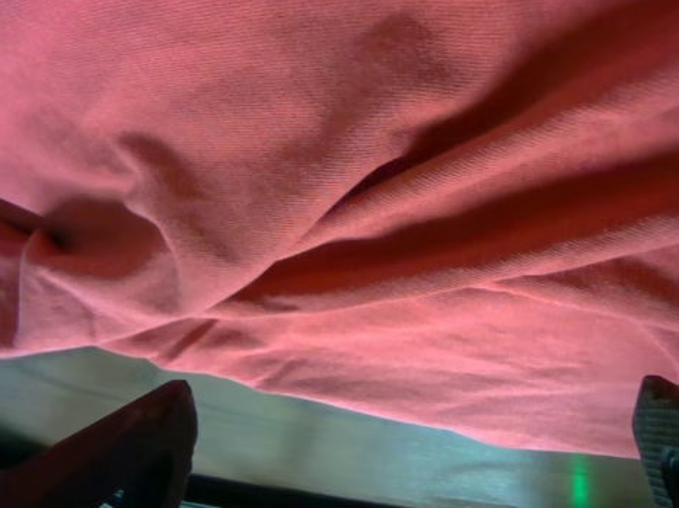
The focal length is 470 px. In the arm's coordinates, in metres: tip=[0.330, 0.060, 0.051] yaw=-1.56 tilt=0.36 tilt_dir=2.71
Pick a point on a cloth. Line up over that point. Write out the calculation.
Cloth: pixel (430, 204)
Where the gripper would land: (444, 224)
Offset right in the image ~ -0.004 m
Offset up in the image ~ 0.007 m
Image right, in the arm's axes = (cos(yaw), sin(yaw)) = (cos(-1.56), sin(-1.56)) = (0.011, -1.000)
Image up, in the arm's axes = (-sin(yaw), cos(yaw)) = (1.000, 0.011)
Move = offset right * image right + offset up * image up = -0.004 * (0.011, -1.000) + 0.007 * (1.000, 0.011) = (0.007, 0.004) m
Goal = tip + move = (0.330, 0.060) + (0.007, 0.004) = (0.337, 0.064) m
Length of the move = sqrt(0.007**2 + 0.004**2) = 0.008 m
Lined up before the move (within 0.02 m)? 0.008 < 0.02, so yes
